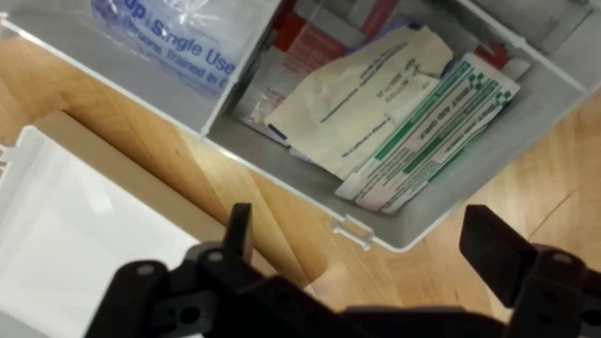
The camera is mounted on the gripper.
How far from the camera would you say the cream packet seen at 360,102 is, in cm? 15.2
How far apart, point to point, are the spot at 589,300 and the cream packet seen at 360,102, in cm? 9.6
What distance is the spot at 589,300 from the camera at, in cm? 11.2
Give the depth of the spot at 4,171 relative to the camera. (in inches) 8.0
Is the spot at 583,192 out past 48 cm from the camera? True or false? False
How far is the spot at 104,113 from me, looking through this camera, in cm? 21.1
